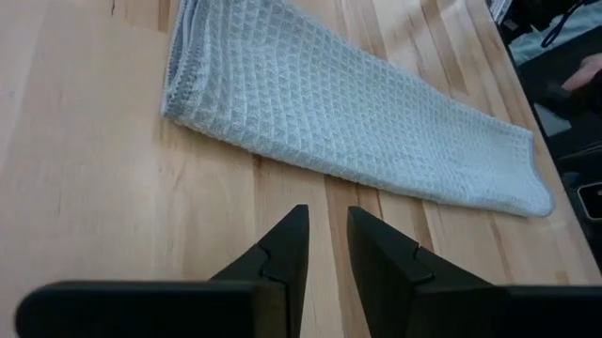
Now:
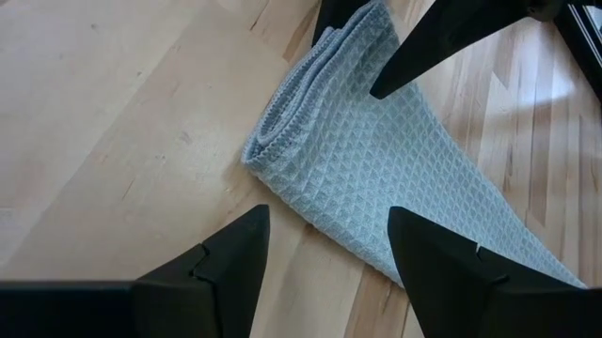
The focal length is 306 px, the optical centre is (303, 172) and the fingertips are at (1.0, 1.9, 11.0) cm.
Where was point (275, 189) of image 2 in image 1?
[203, 127]
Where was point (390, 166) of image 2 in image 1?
[307, 84]
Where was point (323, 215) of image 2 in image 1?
[260, 137]
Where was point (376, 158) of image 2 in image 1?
[290, 80]
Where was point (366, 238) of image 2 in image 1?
[309, 147]
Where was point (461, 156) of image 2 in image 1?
[368, 56]
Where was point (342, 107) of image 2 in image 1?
[233, 45]
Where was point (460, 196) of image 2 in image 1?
[383, 92]
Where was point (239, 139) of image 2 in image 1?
[154, 107]
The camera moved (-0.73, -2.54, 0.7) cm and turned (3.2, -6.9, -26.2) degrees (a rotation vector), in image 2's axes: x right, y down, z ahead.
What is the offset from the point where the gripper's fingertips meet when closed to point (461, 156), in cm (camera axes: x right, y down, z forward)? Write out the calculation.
In image 1: (368, 56)
Lens distortion: small
With the camera's turn undone = (368, 56) rotated by (-3.2, 6.9, 26.2) degrees = (448, 120)
Parallax in y = 120 - 156 = -36 px
Pixels from centre = 120 - 172 = -52 px
Depth = (focal length * move down - pixels from centre * move ahead) / parallax = (306 * (-2.54) - (-52) * 0.7) / (-36) = (-777.24 - (-36.4)) / (-36) = -740.84 / (-36) = 20.6 cm
Right of the camera = (x - centre x) * depth / focal length = (461 - 303) * 20.6 / 306 = 10.6 cm
Down from the camera = (y - centre y) * depth / focal length = (156 - 172) * 20.6 / 306 = -1.1 cm
Offset = (right, down, depth) - fingertips = (10.6, -1.1, 20.6) - (1.0, 1.9, 11.0) = (9.6, -3.0, 9.6) cm
Between the fingers? no
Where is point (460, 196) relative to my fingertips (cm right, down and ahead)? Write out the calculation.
In image 1: (383, 92)
Lens distortion: small
With the camera's turn undone = (383, 92) rotated by (-3.2, 6.9, 26.2) degrees = (446, 160)
Parallax in y = 160 - 196 = -36 px
Pixels from centre = 160 - 172 = -12 px
Depth = (focal length * move down - pixels from centre * move ahead) / parallax = (306 * (-2.54) - (-12) * 0.7) / (-36) = (-777.24 - (-8.4)) / (-36) = -768.84 / (-36) = 21.4 cm
Right of the camera = (x - centre x) * depth / focal length = (460 - 303) * 21.4 / 306 = 11.0 cm
Down from the camera = (y - centre y) * depth / focal length = (196 - 172) * 21.4 / 306 = 1.7 cm
Offset = (right, down, depth) - fingertips = (11.0, 1.7, 21.4) - (1.0, 1.9, 11.0) = (10.0, -0.2, 10.4) cm
Between the fingers? no
